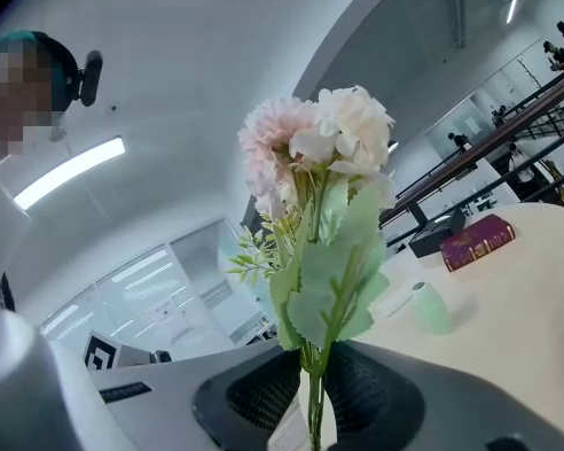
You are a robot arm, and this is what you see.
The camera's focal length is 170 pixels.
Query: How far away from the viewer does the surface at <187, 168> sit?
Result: 2.77 m.
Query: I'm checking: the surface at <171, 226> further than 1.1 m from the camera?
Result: Yes.
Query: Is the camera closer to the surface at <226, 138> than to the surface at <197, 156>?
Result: Yes.
